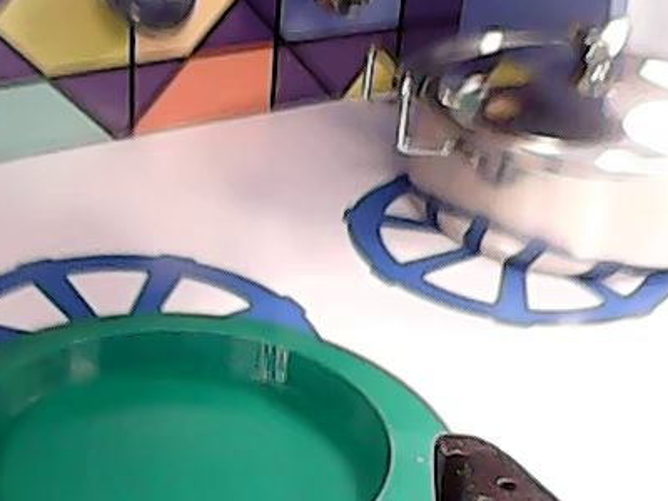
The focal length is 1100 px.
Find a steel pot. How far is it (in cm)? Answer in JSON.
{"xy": [598, 152], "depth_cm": 29.8}
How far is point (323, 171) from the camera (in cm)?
38.2
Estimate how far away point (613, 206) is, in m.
0.301
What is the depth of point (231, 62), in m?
0.394
